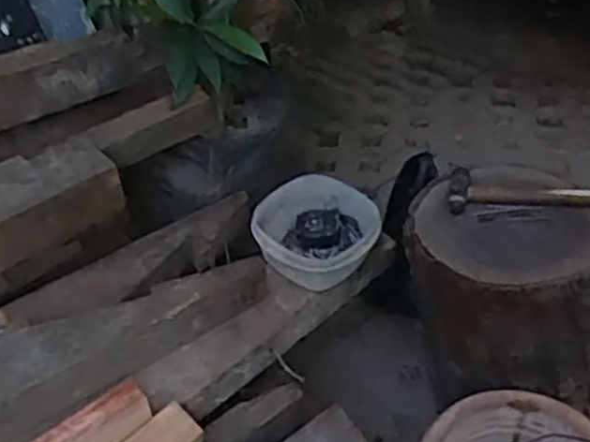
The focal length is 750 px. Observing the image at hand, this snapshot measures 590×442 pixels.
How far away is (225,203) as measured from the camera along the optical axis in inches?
50.03

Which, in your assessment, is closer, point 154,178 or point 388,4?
point 154,178

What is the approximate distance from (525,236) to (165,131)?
0.642 m

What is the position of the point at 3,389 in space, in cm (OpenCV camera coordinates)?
(-34.2, 19.7, 88.7)

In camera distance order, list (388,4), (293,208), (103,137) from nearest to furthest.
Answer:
(293,208) < (103,137) < (388,4)

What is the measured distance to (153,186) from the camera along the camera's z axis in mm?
1326

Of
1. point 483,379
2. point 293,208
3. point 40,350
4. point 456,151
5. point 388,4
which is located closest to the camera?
point 40,350

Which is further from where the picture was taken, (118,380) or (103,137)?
(103,137)

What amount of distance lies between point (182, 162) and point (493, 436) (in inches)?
27.69

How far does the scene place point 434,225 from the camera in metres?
0.987

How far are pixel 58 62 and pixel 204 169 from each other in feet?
1.070

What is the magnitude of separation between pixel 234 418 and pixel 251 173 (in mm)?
594

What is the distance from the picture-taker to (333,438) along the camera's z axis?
96.1cm

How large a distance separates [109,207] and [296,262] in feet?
0.999

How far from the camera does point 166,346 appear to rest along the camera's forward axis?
0.997 meters

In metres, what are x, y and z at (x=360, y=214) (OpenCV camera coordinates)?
(0.097, -0.009, 1.101)

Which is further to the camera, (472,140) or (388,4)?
(388,4)

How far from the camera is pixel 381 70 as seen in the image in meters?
2.159

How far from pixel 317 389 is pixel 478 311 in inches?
14.71

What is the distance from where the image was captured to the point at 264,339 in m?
1.017

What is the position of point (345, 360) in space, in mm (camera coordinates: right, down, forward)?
(86, 238, 1269)

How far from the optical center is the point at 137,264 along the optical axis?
1197 millimetres

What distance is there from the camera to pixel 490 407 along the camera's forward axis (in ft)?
3.241
